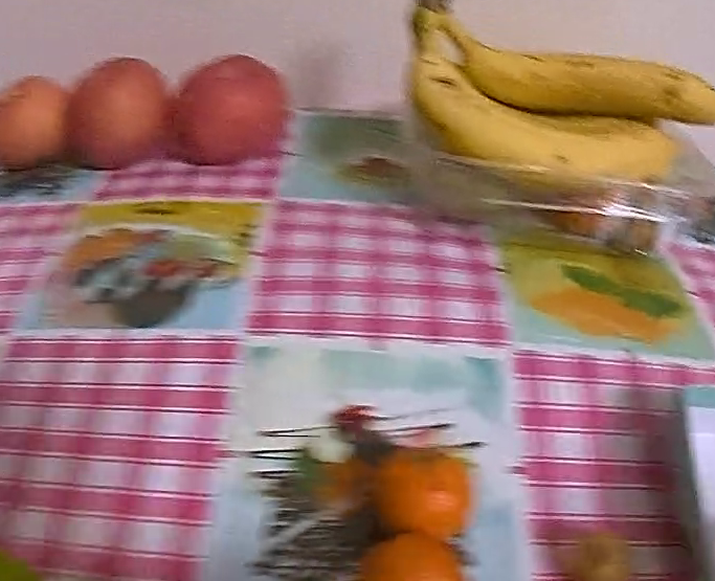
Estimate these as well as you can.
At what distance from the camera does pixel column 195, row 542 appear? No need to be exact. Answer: 221 mm
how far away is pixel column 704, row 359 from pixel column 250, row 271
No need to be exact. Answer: 240 mm
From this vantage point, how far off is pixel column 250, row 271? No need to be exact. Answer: 333 mm
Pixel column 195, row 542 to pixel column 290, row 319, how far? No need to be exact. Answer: 119 mm
